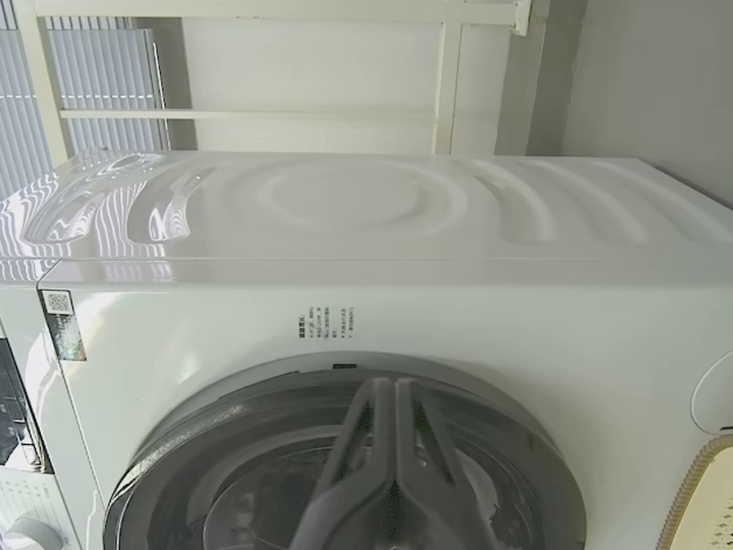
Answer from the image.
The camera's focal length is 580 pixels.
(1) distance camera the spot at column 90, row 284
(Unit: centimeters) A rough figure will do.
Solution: 43 cm.
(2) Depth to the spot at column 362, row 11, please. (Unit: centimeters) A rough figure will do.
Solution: 104 cm.
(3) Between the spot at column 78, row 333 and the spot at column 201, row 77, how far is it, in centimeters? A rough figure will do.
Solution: 81 cm.
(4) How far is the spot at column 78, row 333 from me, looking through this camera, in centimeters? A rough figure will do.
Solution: 45 cm.
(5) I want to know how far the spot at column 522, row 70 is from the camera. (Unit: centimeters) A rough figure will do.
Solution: 116 cm.
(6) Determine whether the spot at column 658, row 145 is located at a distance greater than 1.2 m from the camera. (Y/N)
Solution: N.
